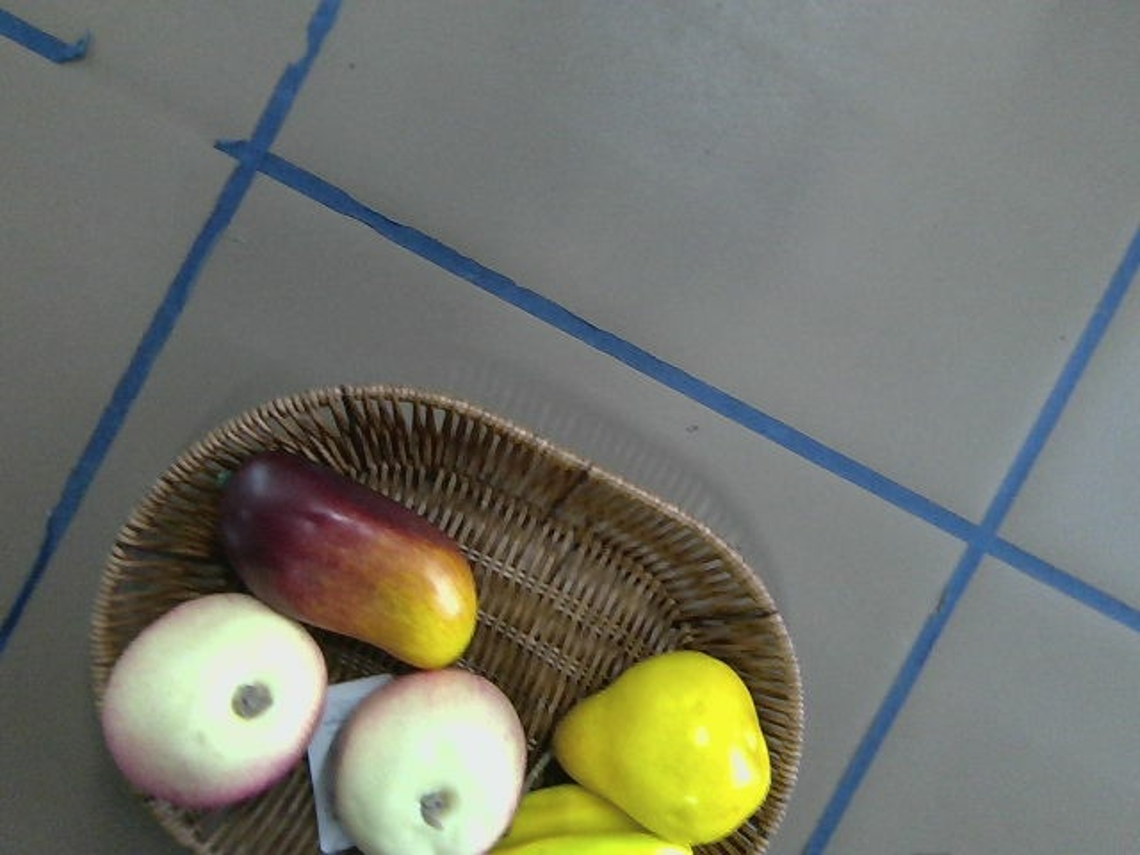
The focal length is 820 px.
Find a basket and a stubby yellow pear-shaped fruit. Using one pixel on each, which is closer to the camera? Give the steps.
Basket: pixel (599, 578), depth ≈ 38.7 cm
Stubby yellow pear-shaped fruit: pixel (667, 743), depth ≈ 33.3 cm
Compare the depths: 33.3 < 38.7
Closer to the camera: stubby yellow pear-shaped fruit
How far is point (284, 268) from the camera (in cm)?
38.1
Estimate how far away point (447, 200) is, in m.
0.385
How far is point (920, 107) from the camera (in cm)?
40.0
